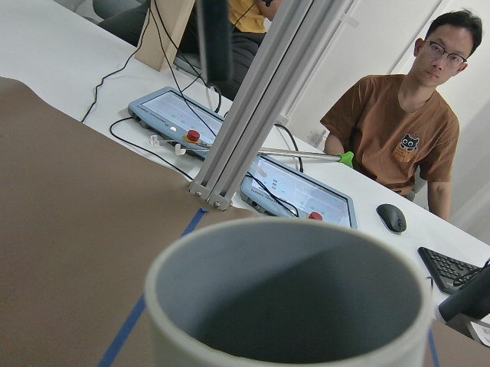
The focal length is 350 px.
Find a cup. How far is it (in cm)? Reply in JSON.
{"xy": [290, 297], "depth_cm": 14.9}
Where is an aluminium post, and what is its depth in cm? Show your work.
Location: (253, 99)
Edge pixels: (242, 84), (283, 105)
Span in pixels = sqrt((283 - 242)^2 + (105 - 84)^2) = 46 px
Real span ≈ 5.8 cm
Depth = focal length * real span / span in pixels = 350 * 5.8 / 46 = 44.1 cm
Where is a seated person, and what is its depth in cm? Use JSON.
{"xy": [397, 137], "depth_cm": 144.5}
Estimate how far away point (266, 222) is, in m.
0.141
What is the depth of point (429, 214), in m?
1.222
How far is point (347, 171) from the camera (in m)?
1.190
